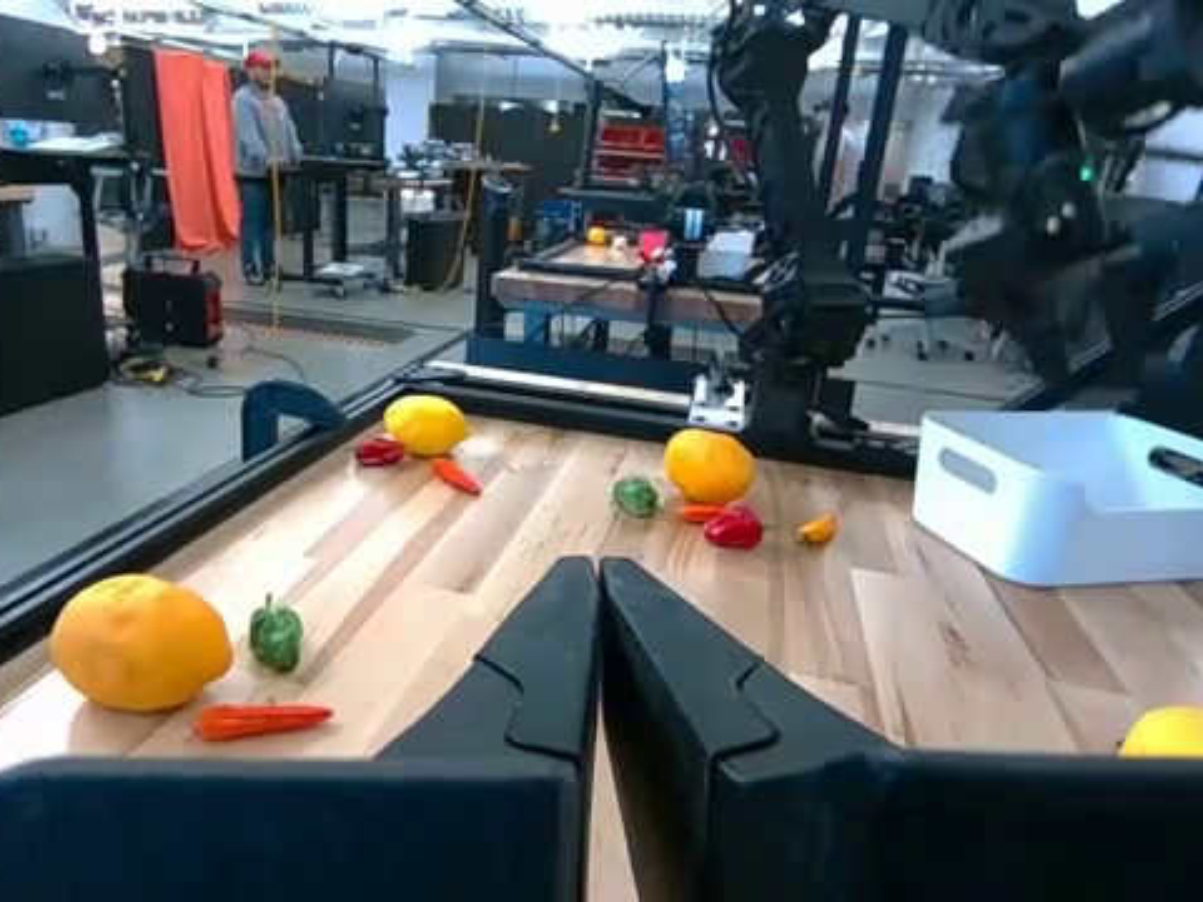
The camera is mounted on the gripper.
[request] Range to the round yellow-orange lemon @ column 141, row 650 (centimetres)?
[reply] 33.9 cm.
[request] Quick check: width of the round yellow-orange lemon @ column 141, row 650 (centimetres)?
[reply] 6.5 cm.
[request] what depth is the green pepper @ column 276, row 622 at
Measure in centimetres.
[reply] 39.7 cm.
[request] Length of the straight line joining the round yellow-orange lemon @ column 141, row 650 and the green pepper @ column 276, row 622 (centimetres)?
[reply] 7.0 cm.
